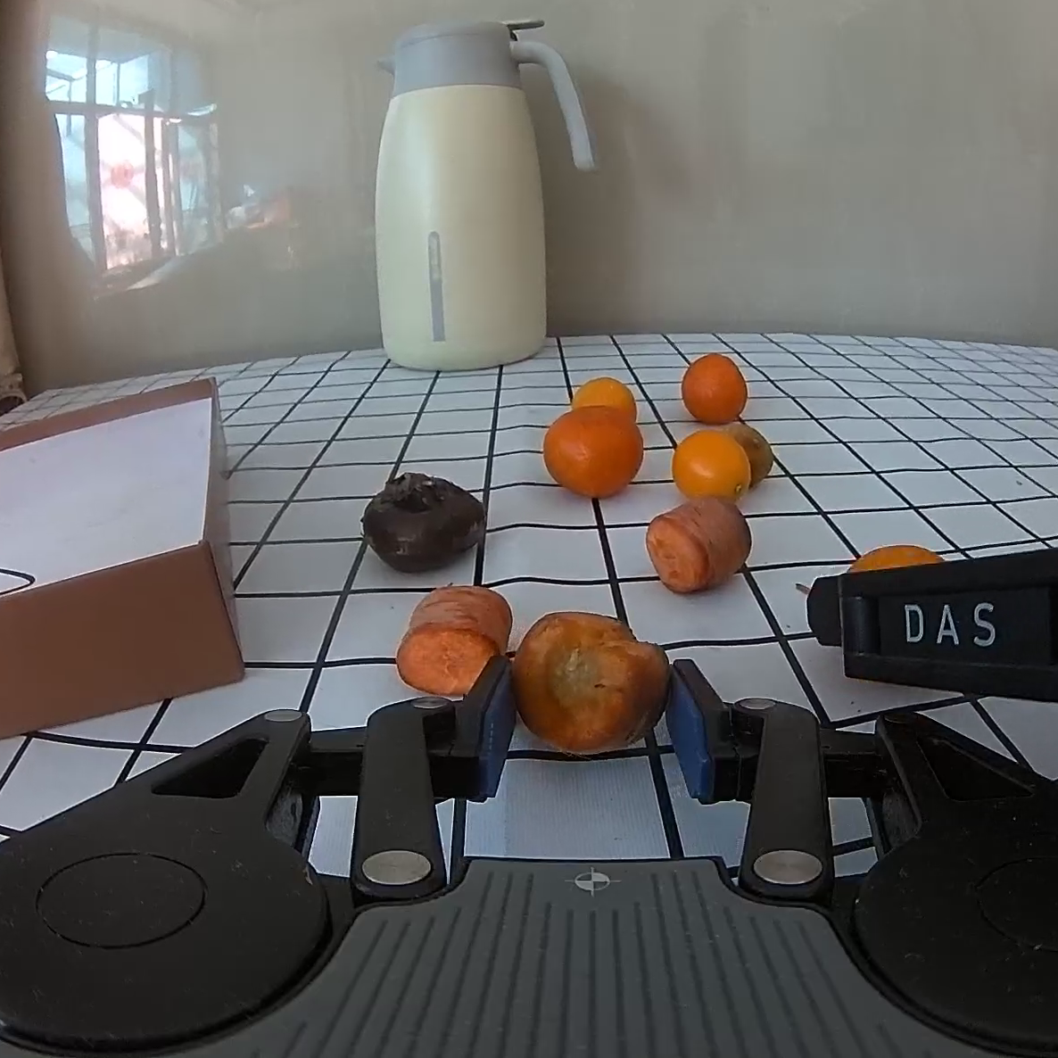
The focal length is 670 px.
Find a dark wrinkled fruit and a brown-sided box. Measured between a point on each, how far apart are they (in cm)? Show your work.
Dark wrinkled fruit: pixel (422, 520), depth ≈ 22.2 cm
Brown-sided box: pixel (55, 560), depth ≈ 22.4 cm
Offset in the image plane ≈ 18.1 cm
Depth offset = 22.4 - 22.2 = 0.2 cm
Total distance = √(offset in the image plane² + depth offset²) = √(18.1² + 0.2²) = 18.1 cm
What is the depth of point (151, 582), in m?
0.148
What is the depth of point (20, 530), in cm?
24.6
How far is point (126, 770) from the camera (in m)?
0.136
